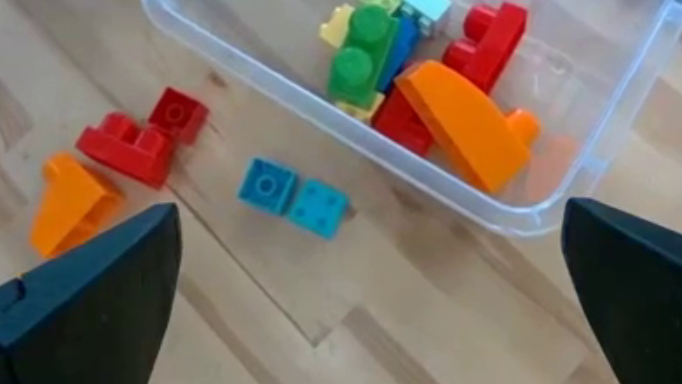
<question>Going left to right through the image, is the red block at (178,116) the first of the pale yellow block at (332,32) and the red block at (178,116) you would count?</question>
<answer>yes</answer>
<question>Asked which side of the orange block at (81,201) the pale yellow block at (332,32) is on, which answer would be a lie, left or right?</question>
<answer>left</answer>
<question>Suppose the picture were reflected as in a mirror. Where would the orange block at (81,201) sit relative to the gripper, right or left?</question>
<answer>right</answer>
